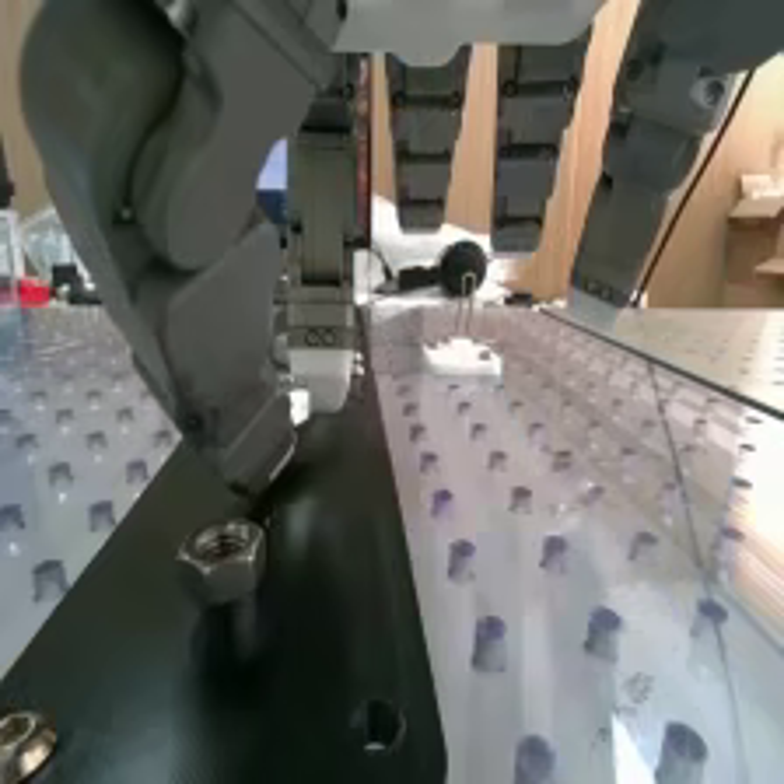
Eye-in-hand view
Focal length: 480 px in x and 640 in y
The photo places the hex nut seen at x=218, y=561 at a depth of 76 mm.
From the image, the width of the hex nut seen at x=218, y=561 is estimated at 13 mm.
